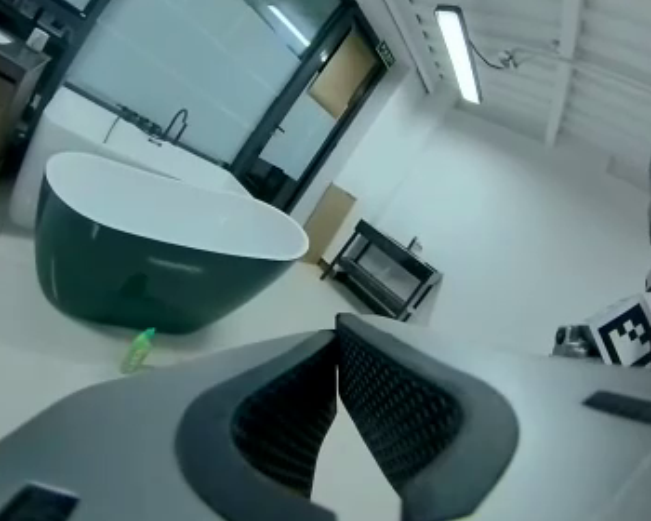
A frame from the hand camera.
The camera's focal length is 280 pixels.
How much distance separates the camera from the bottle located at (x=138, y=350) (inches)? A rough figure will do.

approx. 36 in

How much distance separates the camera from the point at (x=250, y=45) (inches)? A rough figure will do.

approx. 68 in

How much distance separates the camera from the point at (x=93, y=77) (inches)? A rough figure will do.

approx. 49 in

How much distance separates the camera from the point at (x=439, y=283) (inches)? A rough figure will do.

approx. 116 in

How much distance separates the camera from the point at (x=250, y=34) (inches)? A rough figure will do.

approx. 65 in

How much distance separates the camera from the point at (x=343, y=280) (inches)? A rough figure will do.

approx. 137 in

